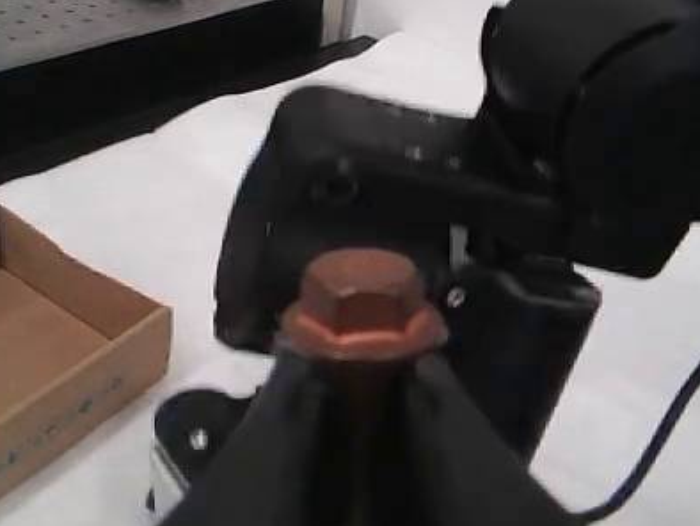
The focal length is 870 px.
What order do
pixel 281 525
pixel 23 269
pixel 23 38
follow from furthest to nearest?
pixel 23 38 → pixel 23 269 → pixel 281 525

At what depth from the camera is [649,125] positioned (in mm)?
227

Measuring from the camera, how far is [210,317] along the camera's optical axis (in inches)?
21.97

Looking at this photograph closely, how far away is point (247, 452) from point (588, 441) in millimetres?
465

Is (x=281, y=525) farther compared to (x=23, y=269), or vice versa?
(x=23, y=269)

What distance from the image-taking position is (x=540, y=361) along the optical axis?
0.246 m

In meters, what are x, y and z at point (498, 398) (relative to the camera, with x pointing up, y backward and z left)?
(-0.038, -0.250, -0.041)

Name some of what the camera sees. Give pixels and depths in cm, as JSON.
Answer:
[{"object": "cardboard box", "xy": [48, 420], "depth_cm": 43.2}, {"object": "copper bolt", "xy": [349, 315], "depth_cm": 10.2}]

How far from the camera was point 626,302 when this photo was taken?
641mm

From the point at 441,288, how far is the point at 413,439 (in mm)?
145

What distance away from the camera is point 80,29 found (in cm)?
74.6

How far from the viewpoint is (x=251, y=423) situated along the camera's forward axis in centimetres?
9.7

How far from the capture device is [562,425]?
1.742 ft

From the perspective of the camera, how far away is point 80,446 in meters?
0.463

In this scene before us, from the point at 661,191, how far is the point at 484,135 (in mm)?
51

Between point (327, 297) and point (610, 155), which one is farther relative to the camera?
point (610, 155)

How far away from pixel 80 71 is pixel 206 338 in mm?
309

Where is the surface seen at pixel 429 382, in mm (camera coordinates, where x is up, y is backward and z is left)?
(-14, -105, -9)
